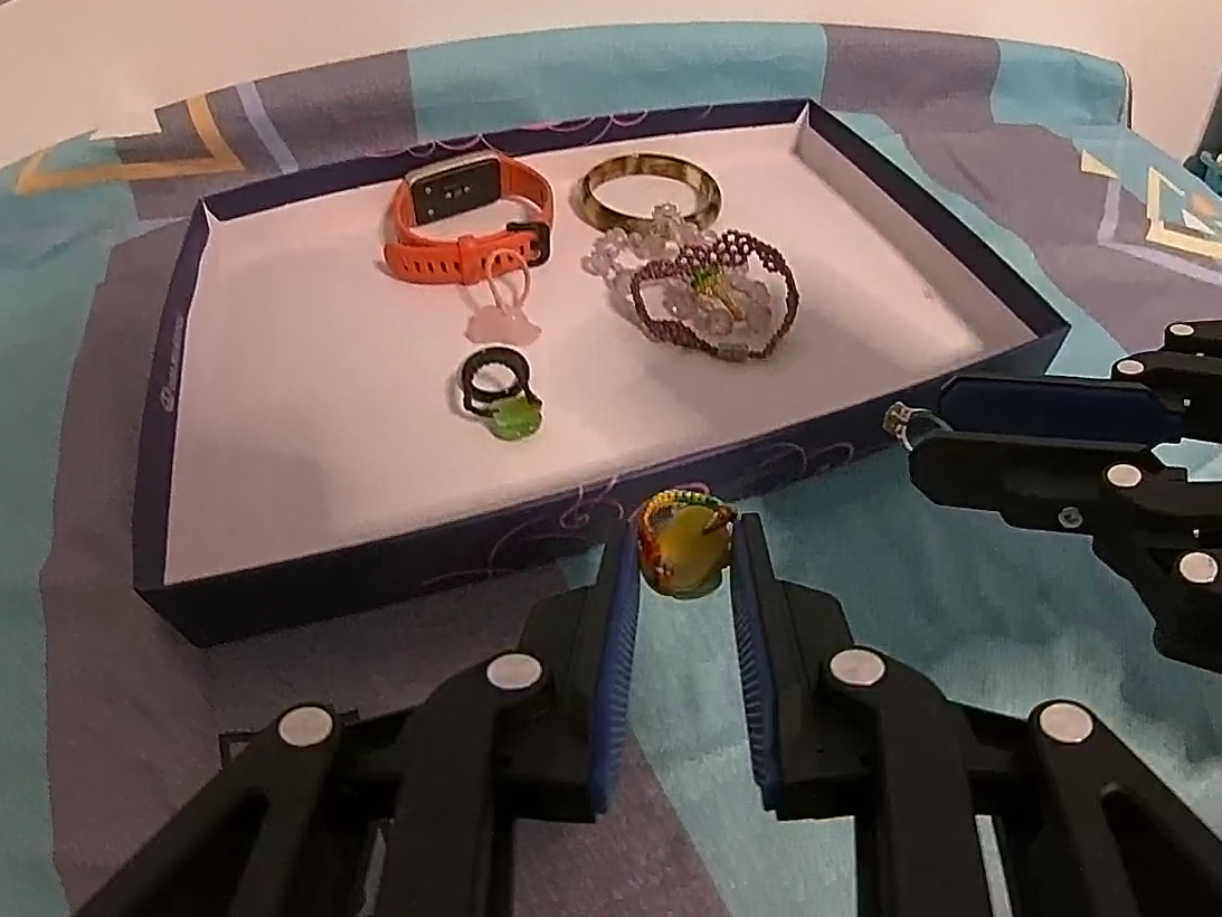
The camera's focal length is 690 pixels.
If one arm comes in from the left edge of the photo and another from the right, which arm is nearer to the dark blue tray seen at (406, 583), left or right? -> Left
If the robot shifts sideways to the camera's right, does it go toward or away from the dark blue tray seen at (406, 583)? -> Away from
